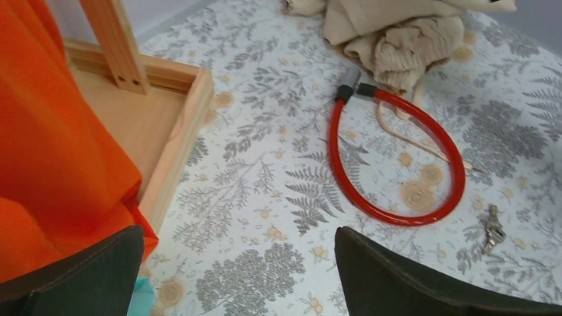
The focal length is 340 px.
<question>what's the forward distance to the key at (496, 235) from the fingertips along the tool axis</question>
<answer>About 13.9 centimeters.</answer>
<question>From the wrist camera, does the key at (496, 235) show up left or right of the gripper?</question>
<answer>It's right for the key at (496, 235).</answer>
